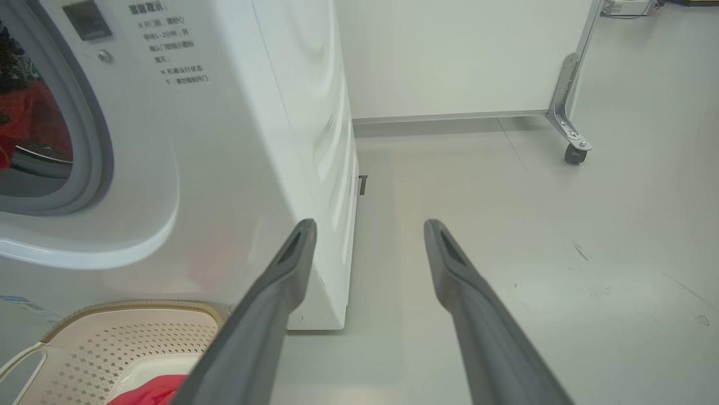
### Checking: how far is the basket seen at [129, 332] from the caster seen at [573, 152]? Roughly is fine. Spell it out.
one hundred four centimetres

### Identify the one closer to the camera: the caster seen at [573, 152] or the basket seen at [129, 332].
the basket

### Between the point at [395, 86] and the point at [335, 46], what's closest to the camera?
the point at [335, 46]

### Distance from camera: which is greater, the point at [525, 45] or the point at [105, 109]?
the point at [525, 45]

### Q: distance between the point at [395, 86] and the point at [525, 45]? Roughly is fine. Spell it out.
thirty-four centimetres

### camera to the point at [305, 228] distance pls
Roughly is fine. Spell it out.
ten centimetres

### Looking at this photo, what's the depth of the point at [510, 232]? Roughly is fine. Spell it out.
fifty-nine centimetres

